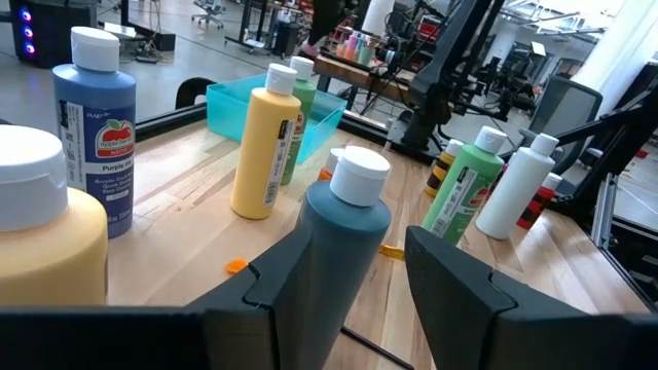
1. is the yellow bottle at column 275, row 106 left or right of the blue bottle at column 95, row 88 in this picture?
Right
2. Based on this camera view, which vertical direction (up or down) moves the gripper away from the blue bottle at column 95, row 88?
Down
